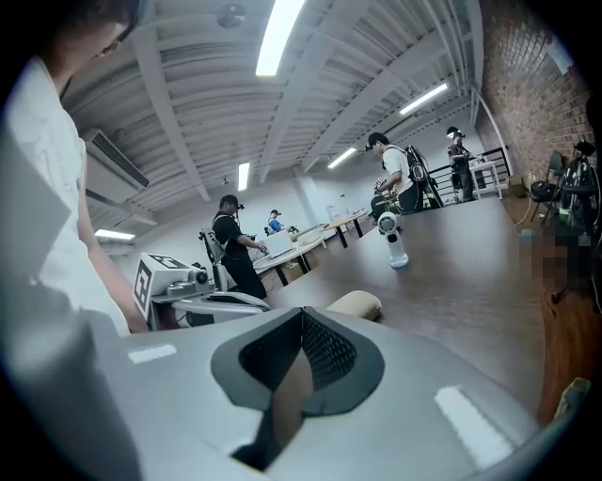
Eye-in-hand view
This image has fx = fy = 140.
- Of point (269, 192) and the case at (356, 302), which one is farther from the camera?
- point (269, 192)
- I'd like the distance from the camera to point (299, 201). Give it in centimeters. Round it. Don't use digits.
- four hundred eighty-four centimetres
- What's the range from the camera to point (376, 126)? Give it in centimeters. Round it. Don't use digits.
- three hundred fifty-six centimetres
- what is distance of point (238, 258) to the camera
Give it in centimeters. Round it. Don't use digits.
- one hundred forty-six centimetres
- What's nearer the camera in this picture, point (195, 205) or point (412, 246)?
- point (412, 246)
